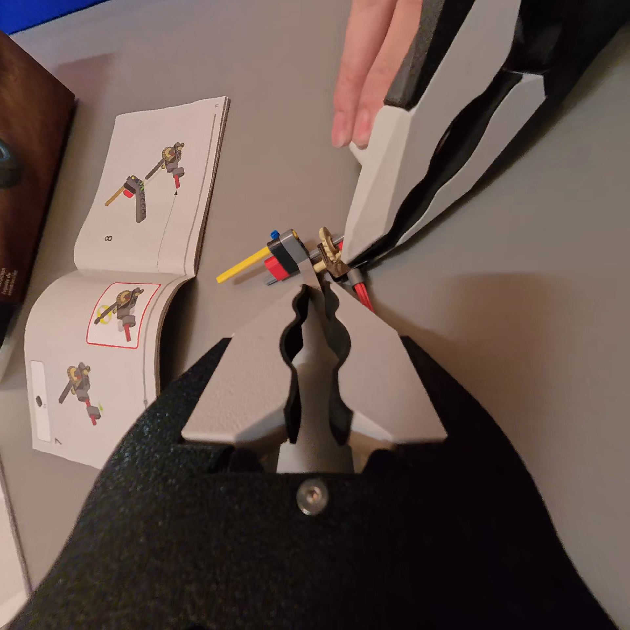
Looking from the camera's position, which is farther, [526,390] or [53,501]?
[53,501]

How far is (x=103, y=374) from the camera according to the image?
6.24 inches

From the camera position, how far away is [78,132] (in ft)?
0.755

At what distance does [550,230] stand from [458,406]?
4.70 inches

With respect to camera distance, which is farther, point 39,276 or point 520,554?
point 39,276

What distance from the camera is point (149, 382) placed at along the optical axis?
15.1cm

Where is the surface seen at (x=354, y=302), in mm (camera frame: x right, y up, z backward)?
(17, 6, -116)

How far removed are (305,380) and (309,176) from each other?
12.8 centimetres

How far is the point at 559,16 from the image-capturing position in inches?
3.59

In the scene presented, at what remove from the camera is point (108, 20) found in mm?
249

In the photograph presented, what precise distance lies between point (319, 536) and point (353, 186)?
0.166 meters

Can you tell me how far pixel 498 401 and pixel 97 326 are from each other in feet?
0.732

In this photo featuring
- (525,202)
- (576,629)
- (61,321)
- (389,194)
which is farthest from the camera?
(61,321)

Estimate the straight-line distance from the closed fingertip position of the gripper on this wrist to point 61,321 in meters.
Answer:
0.162

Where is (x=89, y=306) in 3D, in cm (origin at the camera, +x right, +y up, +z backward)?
(-14.2, 0.5, -16.6)

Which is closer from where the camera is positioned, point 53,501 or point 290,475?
point 290,475

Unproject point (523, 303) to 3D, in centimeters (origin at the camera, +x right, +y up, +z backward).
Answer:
(10.2, 0.6, -12.9)

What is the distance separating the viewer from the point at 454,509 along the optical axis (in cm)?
4.8

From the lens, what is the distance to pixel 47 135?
0.708 feet

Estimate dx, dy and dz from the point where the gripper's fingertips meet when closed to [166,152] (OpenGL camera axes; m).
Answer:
(-0.113, 0.109, -0.049)

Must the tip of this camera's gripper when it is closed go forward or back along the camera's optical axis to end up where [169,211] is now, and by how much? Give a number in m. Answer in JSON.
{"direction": "forward", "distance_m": 0.036}

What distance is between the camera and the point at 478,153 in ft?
0.379

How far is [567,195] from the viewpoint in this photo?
0.435 ft

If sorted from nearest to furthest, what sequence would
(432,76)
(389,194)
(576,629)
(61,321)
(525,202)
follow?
(576,629), (432,76), (389,194), (525,202), (61,321)

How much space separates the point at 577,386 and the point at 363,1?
183 millimetres

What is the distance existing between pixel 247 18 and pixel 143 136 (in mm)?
123

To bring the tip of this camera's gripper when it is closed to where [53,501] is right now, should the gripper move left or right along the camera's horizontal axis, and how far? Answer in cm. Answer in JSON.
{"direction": "left", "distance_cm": 16.9}
